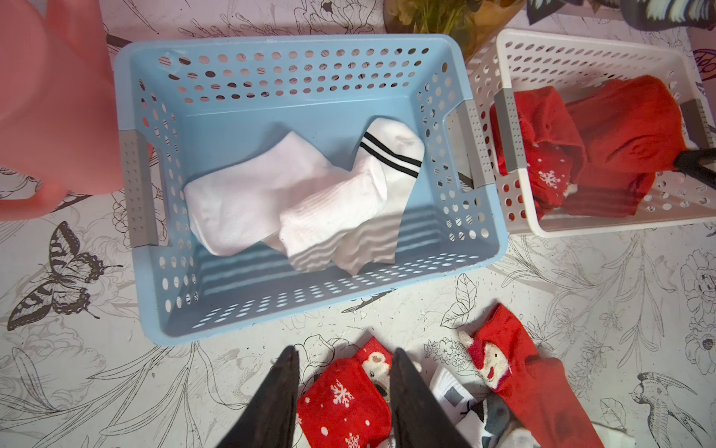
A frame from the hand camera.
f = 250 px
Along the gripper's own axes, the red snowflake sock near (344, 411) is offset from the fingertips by 1 mm to the left, 168 mm down and 71 mm forward.
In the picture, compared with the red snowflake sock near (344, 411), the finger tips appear higher.
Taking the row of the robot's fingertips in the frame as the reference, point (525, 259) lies above it.
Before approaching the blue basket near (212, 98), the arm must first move 134 mm to the left and 75 mm up.
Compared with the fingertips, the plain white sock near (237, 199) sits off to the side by 108 mm to the left.
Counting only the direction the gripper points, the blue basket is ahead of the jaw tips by 215 mm.
